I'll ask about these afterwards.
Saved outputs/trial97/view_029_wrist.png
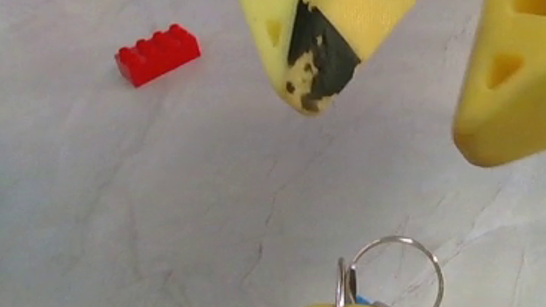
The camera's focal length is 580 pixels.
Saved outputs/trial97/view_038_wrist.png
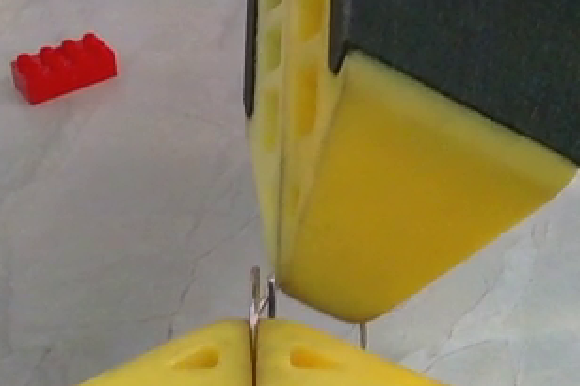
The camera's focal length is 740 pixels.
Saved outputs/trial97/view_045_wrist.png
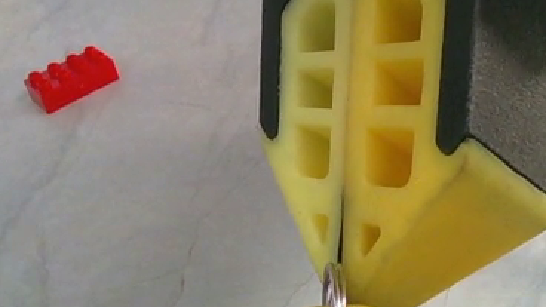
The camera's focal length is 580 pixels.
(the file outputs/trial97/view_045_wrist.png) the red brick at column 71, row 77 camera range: 46 centimeters
